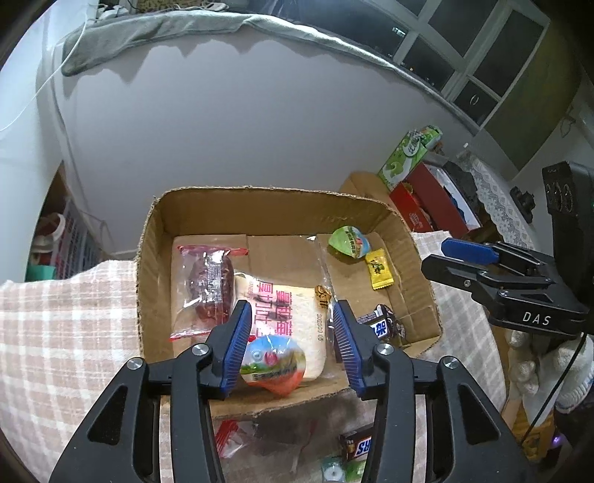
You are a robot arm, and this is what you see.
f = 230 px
Quick one: the green jelly cup at (x=348, y=241) or the bread packet at (x=297, y=315), which is farther out from the camera?

The green jelly cup is the farther one.

Let me know the depth of the surface at (x=254, y=174).

It's about 675 mm away.

What's the front-to-back distance from the surface at (x=169, y=340) to the yellow candy at (x=380, y=267), relative to the camera?

About 100 mm further away.

Which is closer to where the photo was taken from, the open cardboard box at (x=260, y=193) or the surface at (x=374, y=71)?

Looks like the open cardboard box at (x=260, y=193).

What is the depth value of the red date packet at (x=208, y=285)?

132 mm from the camera.

